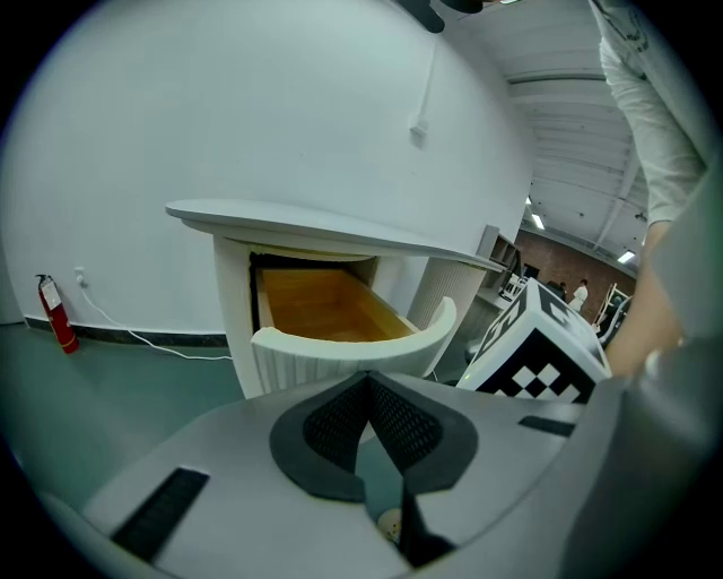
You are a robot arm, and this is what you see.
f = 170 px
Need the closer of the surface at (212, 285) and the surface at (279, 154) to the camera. Looks like the surface at (279, 154).
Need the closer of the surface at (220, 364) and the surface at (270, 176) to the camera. Looks like the surface at (270, 176).
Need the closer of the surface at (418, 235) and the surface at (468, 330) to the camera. Looks like the surface at (418, 235).
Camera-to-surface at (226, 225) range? I'd say 12.6 centimetres.
